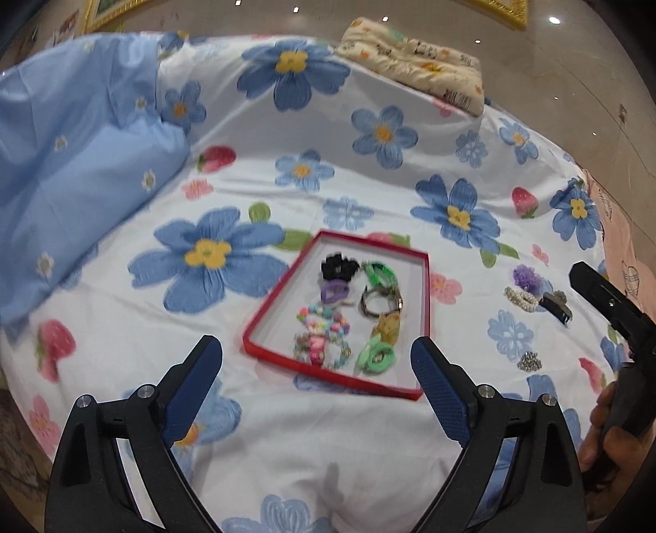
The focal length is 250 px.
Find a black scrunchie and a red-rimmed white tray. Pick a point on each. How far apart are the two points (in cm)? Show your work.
Black scrunchie: at (335, 267), depth ≈ 40.8 cm
Red-rimmed white tray: at (269, 332), depth ≈ 31.1 cm
Difference in the image plane ≈ 12.3 cm
Depth difference = 40.8 - 31.1 = 9.7 cm
Total distance = √(difference in the image plane² + depth difference²) = √(12.3² + 9.7²) = 15.7 cm
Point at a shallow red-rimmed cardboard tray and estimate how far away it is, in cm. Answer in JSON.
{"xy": [256, 347], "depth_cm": 26.6}
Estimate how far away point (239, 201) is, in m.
0.538
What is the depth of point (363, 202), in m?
0.572
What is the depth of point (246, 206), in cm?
53.0
